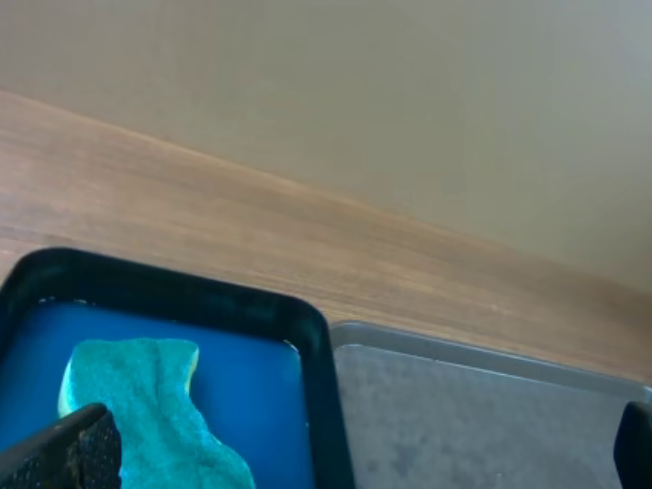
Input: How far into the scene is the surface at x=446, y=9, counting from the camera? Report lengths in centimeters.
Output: about 53.4 cm
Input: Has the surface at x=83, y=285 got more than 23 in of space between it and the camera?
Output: no
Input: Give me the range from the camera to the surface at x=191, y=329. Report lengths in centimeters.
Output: about 34.4 cm
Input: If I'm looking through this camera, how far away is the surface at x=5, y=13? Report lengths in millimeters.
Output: about 510 mm
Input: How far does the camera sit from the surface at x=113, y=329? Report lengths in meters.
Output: about 0.321 m
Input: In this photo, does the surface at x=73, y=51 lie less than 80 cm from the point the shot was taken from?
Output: yes
